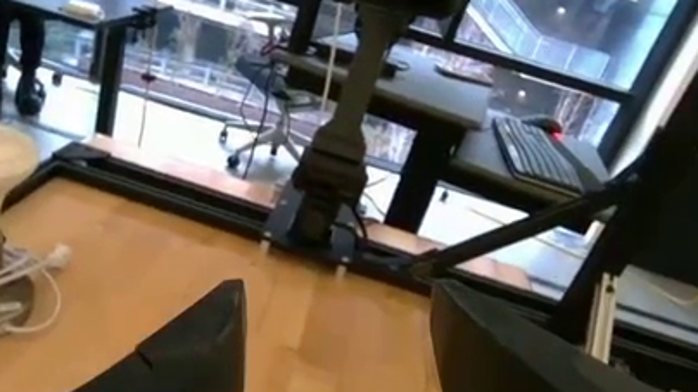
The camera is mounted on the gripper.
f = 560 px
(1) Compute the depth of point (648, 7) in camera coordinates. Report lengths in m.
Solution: ~3.14 metres
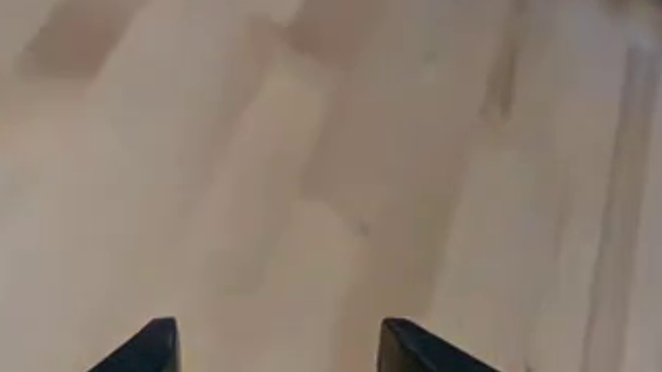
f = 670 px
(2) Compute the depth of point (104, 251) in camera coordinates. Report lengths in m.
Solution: ~0.35 metres
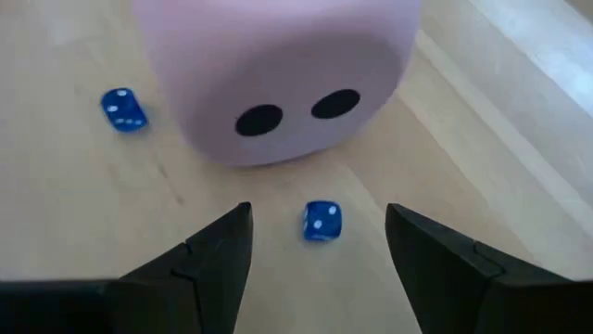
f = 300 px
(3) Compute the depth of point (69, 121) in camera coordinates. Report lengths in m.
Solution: ~0.14 metres
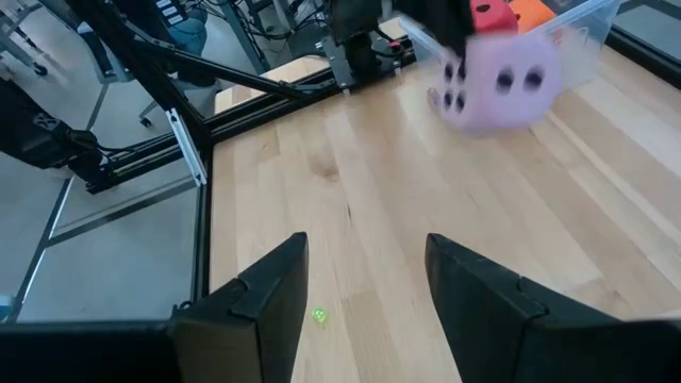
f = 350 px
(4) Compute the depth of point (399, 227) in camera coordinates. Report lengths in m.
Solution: ~0.47 metres
